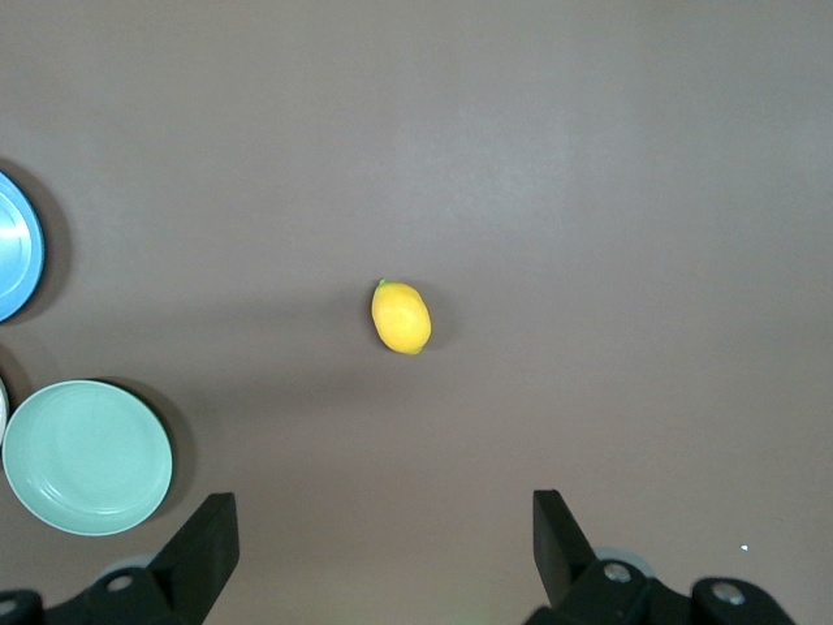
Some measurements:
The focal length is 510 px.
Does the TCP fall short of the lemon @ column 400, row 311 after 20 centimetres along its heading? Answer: yes
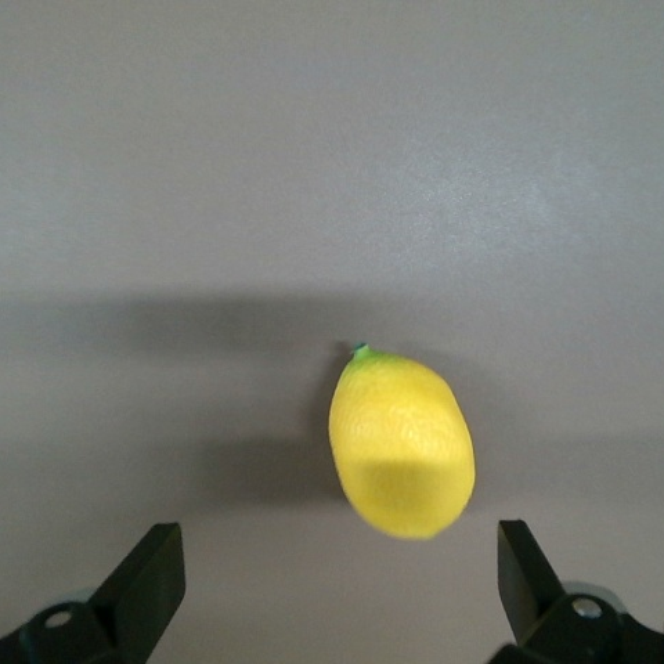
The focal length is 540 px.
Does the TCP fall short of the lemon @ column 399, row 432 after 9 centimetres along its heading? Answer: no
